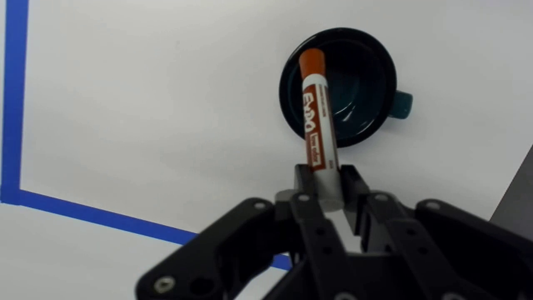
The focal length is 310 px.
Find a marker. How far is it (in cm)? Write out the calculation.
Location: (321, 142)
Edge pixels: (305, 132), (333, 128)
Size in the image = √((333 - 305)² + (132 - 128)²) = 28 px
Actual size ≈ 1.8 cm
Depth = focal length · actual size / size in the image = 310 · 1.8 / 28 = 19.9 cm
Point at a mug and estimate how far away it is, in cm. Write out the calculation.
Location: (367, 100)
Edge pixels: (312, 36), (364, 138)
Size in the image = √((364 - 312)² + (138 - 36)²) = 114 px
Actual size ≈ 10.4 cm
Depth = focal length · actual size / size in the image = 310 · 10.4 / 114 = 28.3 cm
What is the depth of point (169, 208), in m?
0.40
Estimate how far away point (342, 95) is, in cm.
33.6
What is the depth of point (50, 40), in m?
0.34
